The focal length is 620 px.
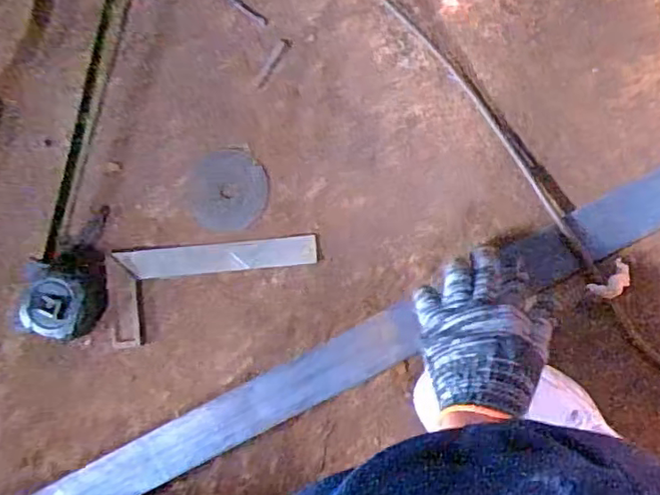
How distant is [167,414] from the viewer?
66.7 cm

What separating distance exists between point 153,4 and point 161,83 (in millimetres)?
75

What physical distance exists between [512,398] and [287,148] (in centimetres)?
30.6

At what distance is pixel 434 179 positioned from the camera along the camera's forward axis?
557mm

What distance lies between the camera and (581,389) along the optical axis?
0.49m

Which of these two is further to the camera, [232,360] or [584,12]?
[232,360]

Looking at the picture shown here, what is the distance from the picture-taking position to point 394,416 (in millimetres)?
576

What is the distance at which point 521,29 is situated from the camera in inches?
21.34

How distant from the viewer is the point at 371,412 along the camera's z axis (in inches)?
22.75

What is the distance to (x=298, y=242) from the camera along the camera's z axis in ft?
1.97

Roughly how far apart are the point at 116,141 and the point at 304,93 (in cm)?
18.9

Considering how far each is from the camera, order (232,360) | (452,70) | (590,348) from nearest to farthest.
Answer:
(590,348), (452,70), (232,360)

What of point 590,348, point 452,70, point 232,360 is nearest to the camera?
point 590,348

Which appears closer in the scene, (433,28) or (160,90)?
(433,28)

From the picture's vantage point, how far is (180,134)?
0.63 m

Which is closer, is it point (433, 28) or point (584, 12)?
point (584, 12)

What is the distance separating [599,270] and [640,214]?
0.197ft

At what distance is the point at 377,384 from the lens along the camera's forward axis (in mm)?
578

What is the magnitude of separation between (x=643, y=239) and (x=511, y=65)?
196 millimetres

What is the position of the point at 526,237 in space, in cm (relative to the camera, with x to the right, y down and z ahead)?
(16.5, -0.9, 49.7)

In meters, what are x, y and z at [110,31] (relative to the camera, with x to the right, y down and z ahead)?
(-0.191, -0.197, 0.649)

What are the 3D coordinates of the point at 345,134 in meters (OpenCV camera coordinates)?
(0.018, -0.101, 0.579)

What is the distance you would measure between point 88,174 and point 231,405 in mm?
258
